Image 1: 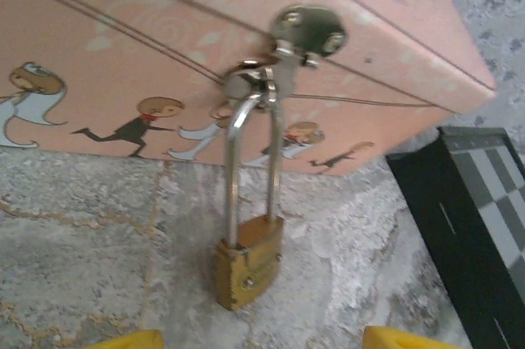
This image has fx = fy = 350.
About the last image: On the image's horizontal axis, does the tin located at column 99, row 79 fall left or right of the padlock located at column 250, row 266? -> left
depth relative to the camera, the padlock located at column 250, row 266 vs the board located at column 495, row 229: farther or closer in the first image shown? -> closer
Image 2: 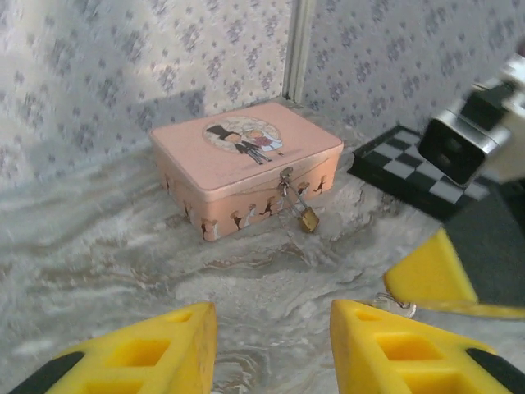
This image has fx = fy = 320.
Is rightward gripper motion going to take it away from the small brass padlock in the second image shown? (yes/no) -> no
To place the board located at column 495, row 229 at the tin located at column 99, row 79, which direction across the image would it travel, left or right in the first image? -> left
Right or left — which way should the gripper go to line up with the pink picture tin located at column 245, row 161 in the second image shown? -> left
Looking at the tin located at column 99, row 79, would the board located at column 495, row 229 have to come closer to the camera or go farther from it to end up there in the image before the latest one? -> closer
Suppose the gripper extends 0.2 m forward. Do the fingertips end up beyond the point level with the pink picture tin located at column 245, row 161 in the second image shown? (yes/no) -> no
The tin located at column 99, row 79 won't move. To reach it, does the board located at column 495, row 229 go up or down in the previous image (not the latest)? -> up
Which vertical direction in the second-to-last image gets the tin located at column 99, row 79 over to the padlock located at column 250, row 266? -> down
